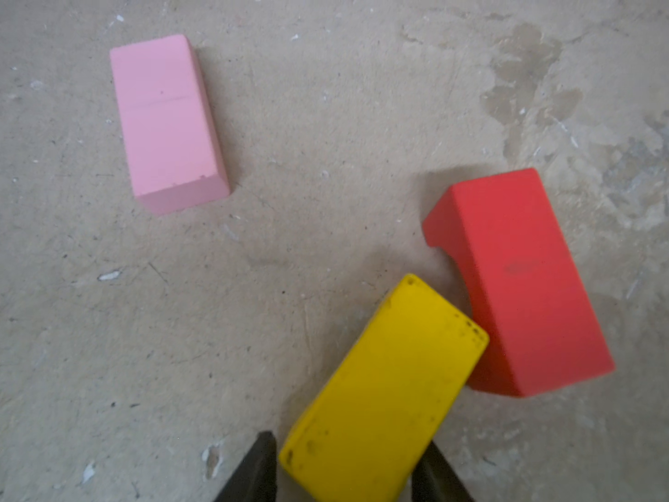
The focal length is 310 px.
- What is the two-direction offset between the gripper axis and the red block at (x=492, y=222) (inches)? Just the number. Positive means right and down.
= [1.8, -2.3]
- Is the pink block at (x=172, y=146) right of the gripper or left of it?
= left
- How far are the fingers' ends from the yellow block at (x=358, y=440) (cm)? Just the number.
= 2.1
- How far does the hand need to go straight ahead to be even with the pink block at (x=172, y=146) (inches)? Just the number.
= 2.2
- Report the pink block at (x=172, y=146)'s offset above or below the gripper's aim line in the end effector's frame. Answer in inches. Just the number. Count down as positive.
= -3.0
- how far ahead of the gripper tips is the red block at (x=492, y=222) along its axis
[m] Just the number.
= 0.027
